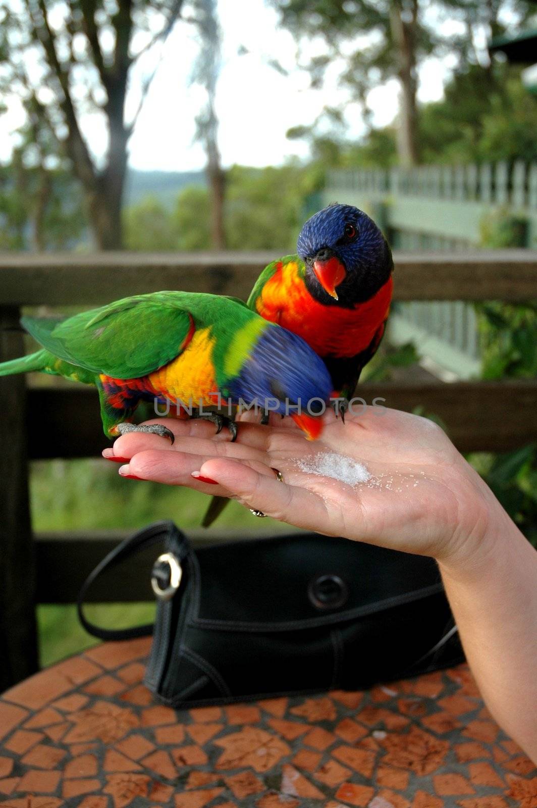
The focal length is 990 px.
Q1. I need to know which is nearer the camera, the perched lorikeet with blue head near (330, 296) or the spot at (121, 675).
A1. the perched lorikeet with blue head near (330, 296)

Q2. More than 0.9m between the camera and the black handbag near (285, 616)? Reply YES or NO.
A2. NO

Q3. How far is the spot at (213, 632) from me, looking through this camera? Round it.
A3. 0.64m

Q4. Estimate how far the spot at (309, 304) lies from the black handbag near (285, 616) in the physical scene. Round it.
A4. 0.21m

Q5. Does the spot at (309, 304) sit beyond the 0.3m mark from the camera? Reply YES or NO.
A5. YES

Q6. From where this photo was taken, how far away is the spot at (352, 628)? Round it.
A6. 0.66m

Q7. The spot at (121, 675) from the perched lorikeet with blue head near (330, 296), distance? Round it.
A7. 0.31m

